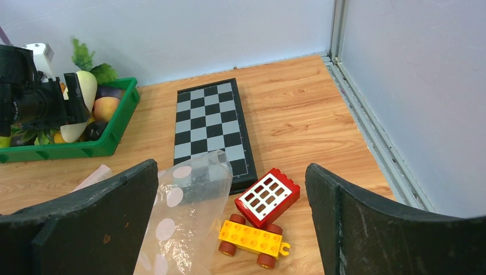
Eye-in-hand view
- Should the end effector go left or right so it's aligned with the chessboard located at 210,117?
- left
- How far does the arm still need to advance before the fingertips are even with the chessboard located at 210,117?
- around 310 mm
